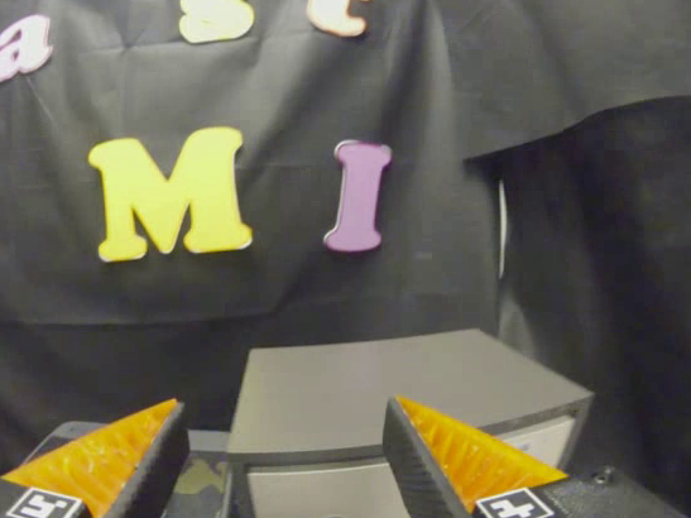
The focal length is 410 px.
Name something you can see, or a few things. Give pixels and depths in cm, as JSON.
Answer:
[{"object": "boxy grey washing machine", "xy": [356, 494], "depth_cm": 31.8}]

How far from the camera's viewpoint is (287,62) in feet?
2.824

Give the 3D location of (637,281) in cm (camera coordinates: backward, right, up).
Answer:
(-57.1, 51.6, -4.9)

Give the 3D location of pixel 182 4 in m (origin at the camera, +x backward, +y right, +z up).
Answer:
(-0.793, -0.399, 0.765)

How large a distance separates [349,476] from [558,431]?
231 mm

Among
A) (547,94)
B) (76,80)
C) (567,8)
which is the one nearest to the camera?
(567,8)

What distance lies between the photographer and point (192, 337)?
35.03 inches

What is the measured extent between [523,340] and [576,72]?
674 millimetres

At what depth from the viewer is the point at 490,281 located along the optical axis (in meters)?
0.935

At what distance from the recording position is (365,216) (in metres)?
0.945

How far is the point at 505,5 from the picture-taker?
64.2cm

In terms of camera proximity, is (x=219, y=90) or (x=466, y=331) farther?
(x=219, y=90)

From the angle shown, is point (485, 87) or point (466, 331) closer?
point (466, 331)

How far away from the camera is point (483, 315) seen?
947mm

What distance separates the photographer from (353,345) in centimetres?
60.6

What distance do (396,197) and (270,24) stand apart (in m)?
0.599

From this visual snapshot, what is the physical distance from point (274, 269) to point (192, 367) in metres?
0.341

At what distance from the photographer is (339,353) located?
22.64 inches
